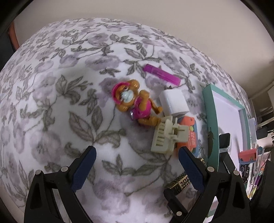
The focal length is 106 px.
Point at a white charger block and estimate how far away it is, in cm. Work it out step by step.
Pixel: (173, 101)
Edge pixels: (168, 88), (179, 118)
Size in the image = √((179 - 168)² + (118 - 88)²) = 32 px
Actual size ≈ 5.1 cm
Distance = focal length × actual size / size in the image = 106 × 5.1 / 32 = 16.9 cm
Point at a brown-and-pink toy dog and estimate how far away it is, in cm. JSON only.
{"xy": [131, 102], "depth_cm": 14.0}
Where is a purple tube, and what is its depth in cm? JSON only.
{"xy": [162, 74], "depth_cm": 19.4}
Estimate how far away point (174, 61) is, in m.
0.233
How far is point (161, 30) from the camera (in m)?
0.295
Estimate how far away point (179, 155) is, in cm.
10.9
